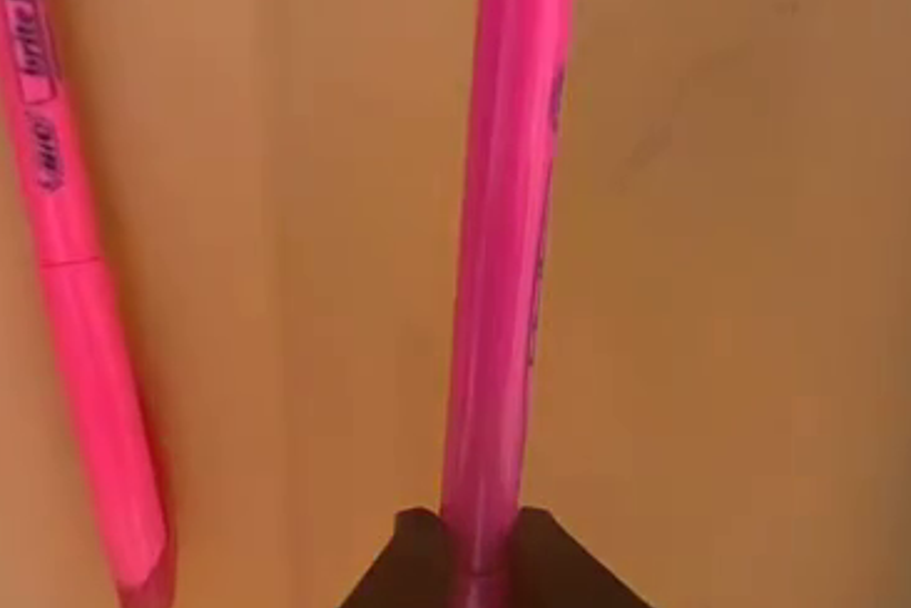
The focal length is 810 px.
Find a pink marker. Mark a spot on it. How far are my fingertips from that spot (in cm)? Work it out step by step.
Where the fingertips would meet: pixel (462, 548), depth ≈ 10.9 cm
Pink marker: pixel (80, 295), depth ≈ 13.5 cm
Forward = object depth - fingertip depth = 13.5 - 10.9 = 2.6 cm
Right of the fingertips ≈ -6.1 cm
Down from the fingertips ≈ -3.8 cm
Straight-line distance = √(forward² + right² + down²) = √(2.6² + (-6.1)² + (-3.8)²) = 7.6 cm
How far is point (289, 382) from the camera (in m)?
0.15
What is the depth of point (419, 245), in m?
0.15
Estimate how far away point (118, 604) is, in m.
0.16
